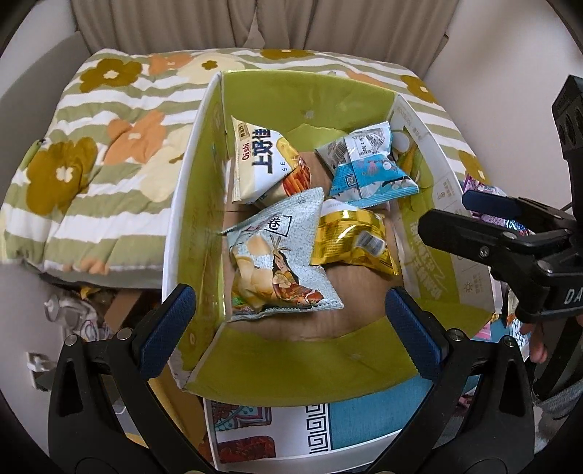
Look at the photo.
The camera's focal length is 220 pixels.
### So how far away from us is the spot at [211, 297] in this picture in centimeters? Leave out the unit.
19.0

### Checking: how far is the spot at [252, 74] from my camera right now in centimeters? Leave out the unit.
22.6

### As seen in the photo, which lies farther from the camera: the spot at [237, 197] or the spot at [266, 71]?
spot at [266, 71]

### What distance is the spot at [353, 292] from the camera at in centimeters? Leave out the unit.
25.0

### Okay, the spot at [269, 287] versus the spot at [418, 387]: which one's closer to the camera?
spot at [269, 287]

